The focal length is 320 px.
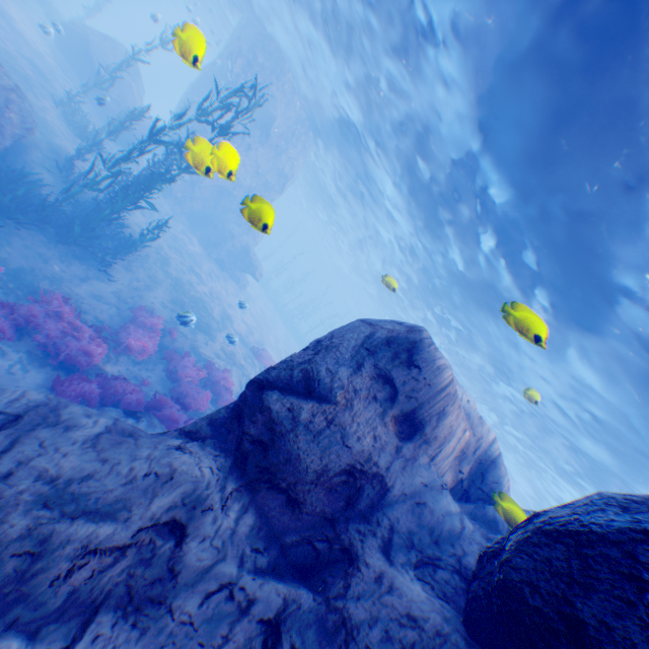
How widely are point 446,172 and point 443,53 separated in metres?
4.38

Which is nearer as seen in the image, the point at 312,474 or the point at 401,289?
the point at 312,474

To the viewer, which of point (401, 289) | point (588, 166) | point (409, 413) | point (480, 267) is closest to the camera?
point (409, 413)

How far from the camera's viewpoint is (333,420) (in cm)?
480

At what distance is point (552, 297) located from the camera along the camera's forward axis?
1238cm

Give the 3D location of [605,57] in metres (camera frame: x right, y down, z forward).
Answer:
(5.68, -5.39, 6.55)

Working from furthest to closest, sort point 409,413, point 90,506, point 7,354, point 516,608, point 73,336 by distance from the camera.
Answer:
point 73,336 → point 7,354 → point 409,413 → point 90,506 → point 516,608

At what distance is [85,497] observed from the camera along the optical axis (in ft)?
12.4

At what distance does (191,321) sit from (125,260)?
5067 millimetres

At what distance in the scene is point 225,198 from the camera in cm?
2727

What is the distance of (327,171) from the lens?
30609 millimetres

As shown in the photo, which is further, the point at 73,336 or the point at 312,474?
the point at 73,336

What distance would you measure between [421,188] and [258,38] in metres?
17.2

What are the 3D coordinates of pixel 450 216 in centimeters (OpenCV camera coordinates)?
(602, -515, 1548)

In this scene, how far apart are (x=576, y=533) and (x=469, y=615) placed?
5.06 feet

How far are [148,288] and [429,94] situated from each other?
1359cm

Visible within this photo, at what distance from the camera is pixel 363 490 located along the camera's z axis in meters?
4.80

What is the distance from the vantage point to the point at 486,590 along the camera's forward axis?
341 centimetres

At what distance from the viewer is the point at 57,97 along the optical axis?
52.9 ft

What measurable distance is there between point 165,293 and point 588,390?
1919 centimetres

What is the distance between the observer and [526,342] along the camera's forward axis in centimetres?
1606

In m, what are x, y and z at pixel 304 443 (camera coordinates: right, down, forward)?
(-0.28, 1.69, 4.59)

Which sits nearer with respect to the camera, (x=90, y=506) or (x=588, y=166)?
(x=90, y=506)
